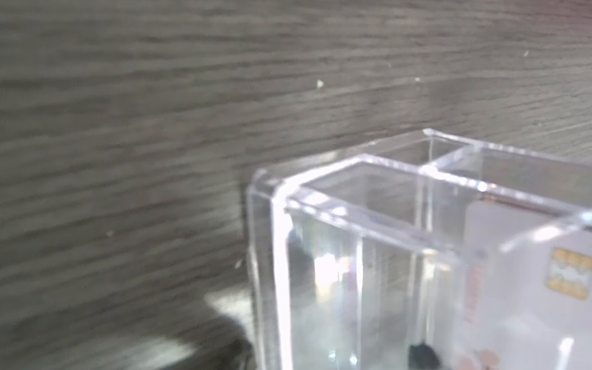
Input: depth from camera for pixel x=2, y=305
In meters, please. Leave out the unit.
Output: 0.071
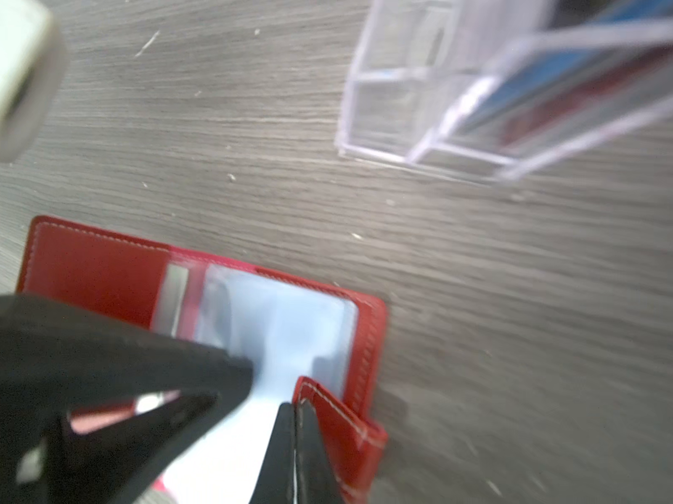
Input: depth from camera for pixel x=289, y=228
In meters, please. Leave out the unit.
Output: 0.120
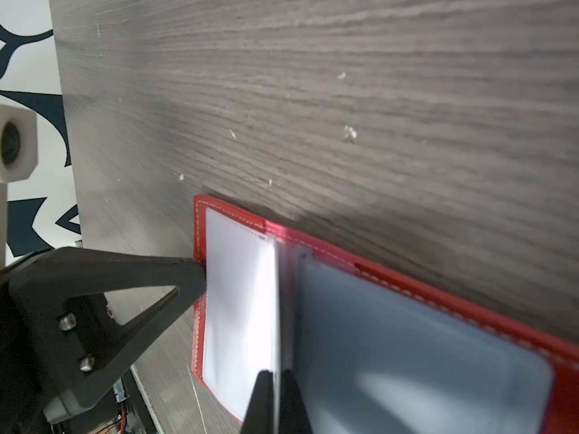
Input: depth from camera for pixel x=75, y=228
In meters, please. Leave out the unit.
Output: 0.570
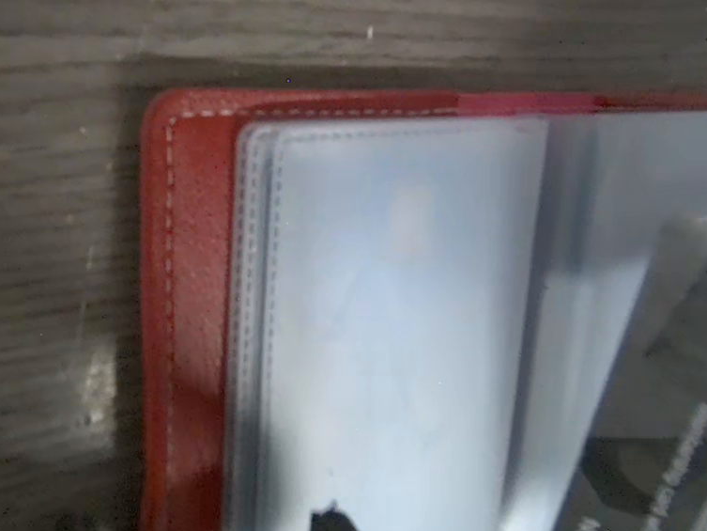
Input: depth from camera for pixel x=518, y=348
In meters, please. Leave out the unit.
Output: 0.135
